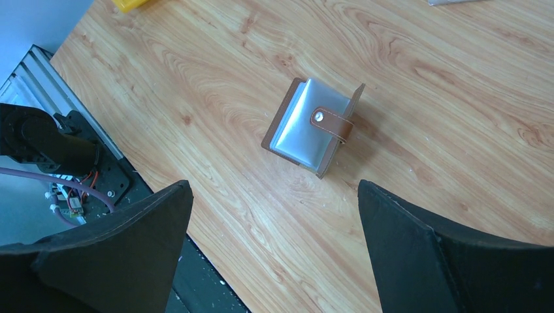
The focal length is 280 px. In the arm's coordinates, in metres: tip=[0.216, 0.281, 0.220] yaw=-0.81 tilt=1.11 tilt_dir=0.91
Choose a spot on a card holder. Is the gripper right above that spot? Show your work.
Card holder: pixel (307, 130)
Spot straight below the gripper: (322, 202)
Gap right in the picture ≈ -0.008 m
Gap up in the picture ≈ 0.083 m
Picture right, in the arm's axes = (cos(yaw), sin(yaw)) = (cos(-0.81), sin(-0.81)) = (0.689, -0.724)
Picture up, in the arm's axes = (-sin(yaw), cos(yaw)) = (0.724, 0.689)
Move = gap right · picture right + gap up · picture up = -0.008 · (0.689, -0.724) + 0.083 · (0.724, 0.689) = (0.055, 0.063) m
Goal = tip + move = (0.216, 0.281) + (0.055, 0.063) = (0.271, 0.344) m
Distance to move = √(0.055² + 0.063²) = 0.084 m
Lined up (within 0.02 m)? 0.084 ≥ 0.02, so no
